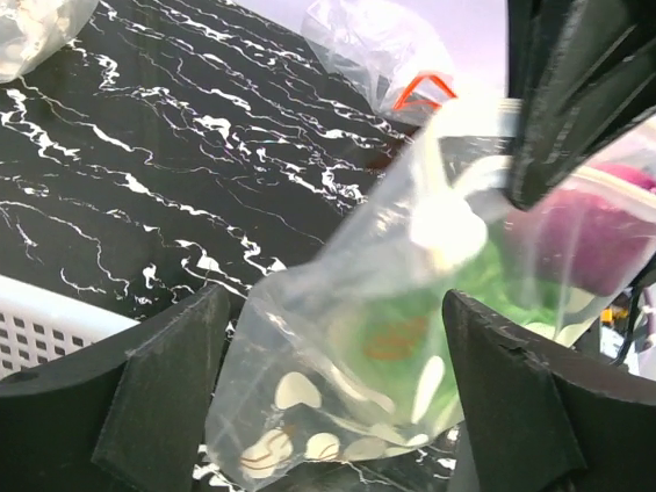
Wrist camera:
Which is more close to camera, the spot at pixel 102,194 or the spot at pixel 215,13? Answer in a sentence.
Between the spot at pixel 102,194 and the spot at pixel 215,13, the lens is nearest to the spot at pixel 102,194.
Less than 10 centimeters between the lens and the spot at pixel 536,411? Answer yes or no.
Yes.
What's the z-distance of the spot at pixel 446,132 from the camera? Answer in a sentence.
The spot at pixel 446,132 has a depth from the camera of 15.7 centimeters.
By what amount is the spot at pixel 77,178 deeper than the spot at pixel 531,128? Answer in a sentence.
Taking the spot at pixel 531,128 as the reference, the spot at pixel 77,178 is farther away by 26.5 centimeters.
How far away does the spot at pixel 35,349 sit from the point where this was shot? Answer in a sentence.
From the look of it, the spot at pixel 35,349 is 25.0 centimeters from the camera.
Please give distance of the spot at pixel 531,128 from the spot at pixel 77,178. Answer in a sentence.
Measured in 3D, the distance from the spot at pixel 531,128 to the spot at pixel 77,178 is 39.9 centimeters.
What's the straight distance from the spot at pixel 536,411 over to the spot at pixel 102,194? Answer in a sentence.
Between the spot at pixel 536,411 and the spot at pixel 102,194, the distance is 41.9 centimeters.
